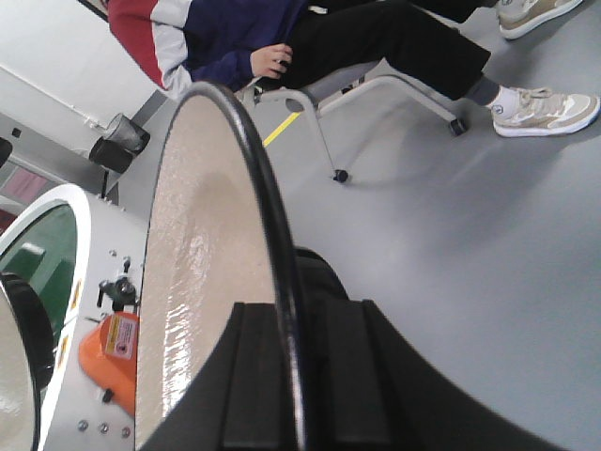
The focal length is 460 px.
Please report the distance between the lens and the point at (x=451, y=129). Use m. Close to 1.56 meters.
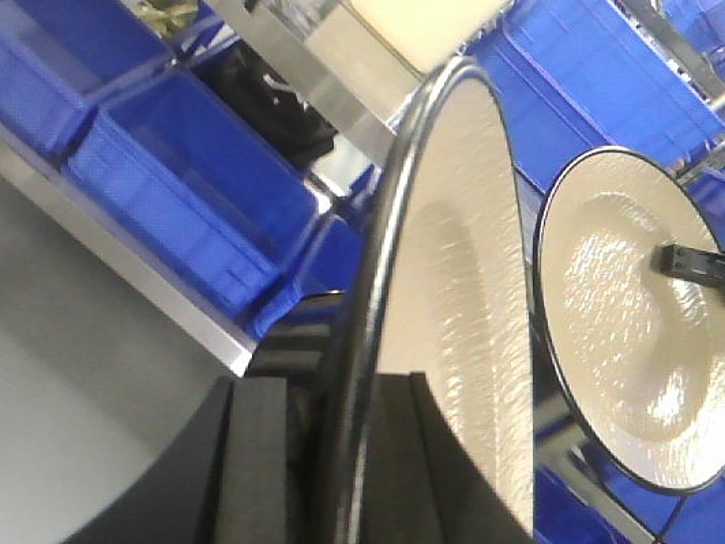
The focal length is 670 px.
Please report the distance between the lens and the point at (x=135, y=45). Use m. Close to 1.29 meters.
